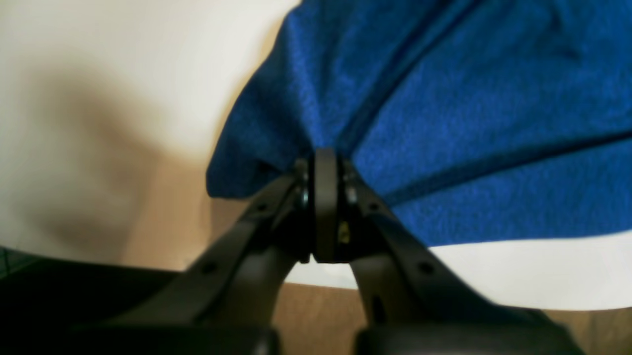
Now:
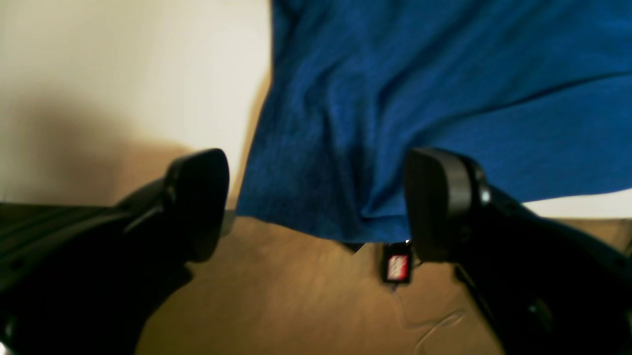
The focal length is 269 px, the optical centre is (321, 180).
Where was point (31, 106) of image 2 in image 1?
[47, 180]
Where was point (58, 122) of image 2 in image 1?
[66, 195]
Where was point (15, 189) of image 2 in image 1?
[29, 243]
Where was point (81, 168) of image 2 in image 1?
[82, 232]
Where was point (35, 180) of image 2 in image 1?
[45, 238]
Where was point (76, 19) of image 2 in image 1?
[86, 118]
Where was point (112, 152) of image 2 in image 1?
[107, 222]
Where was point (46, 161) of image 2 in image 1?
[55, 224]
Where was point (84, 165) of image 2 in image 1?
[84, 230]
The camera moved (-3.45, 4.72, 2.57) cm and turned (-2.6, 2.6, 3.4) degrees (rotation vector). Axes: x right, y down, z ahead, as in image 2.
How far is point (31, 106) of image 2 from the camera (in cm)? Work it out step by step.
Match in image 1: (47, 180)
Lens distortion: too large to triangulate
Estimated depth: about 15.5 cm
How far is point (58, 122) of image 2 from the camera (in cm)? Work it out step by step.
Match in image 1: (66, 195)
Lens distortion: small
With the camera's turn undone = (66, 195) rotated by (2.6, -2.6, -3.4) degrees = (44, 199)
Parallax in y = 199 - 122 = 77 px
Pixels from centre = 199 - 180 = 19 px
Depth = (focal length * move down - pixels from centre * move ahead) / parallax = (269 * 4.72 - 19 * 2.57) / 77 = (1269.68 - 48.83) / 77 = 1220.85 / 77 = 15.9 cm
